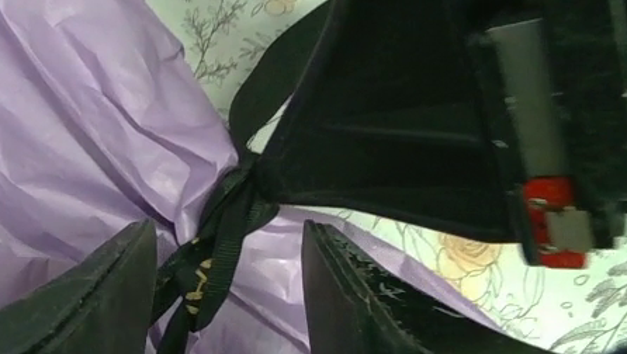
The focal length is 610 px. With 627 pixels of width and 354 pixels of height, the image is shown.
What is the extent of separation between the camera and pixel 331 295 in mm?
100

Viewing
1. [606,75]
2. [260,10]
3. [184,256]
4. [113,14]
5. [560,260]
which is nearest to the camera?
[606,75]

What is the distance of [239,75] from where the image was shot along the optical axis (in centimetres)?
26.5

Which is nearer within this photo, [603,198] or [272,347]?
[603,198]

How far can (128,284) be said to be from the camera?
11.0 cm

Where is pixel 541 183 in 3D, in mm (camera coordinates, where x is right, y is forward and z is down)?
(40, 112, 1)

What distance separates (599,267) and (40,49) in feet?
0.78

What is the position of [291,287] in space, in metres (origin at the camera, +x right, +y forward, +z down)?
(-0.008, 0.198, 0.036)

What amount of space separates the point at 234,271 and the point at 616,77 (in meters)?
0.12

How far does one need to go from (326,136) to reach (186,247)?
55 millimetres

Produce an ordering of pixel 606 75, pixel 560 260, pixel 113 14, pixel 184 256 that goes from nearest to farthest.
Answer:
pixel 606 75
pixel 560 260
pixel 184 256
pixel 113 14

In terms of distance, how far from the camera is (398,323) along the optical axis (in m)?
0.09

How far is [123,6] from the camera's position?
0.20 m

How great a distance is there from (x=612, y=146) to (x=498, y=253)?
16.8cm

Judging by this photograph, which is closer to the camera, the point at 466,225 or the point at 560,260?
the point at 560,260

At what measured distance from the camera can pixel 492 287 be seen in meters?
0.26

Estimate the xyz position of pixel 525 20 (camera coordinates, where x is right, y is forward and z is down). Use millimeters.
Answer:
(33, 100, -25)

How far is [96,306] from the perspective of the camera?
0.283ft

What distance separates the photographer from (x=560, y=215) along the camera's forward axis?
0.11m

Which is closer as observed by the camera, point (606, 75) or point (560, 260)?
point (606, 75)

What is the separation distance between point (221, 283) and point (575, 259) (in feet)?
0.31

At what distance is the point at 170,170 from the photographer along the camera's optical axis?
191mm

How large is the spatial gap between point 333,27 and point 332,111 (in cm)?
2.5
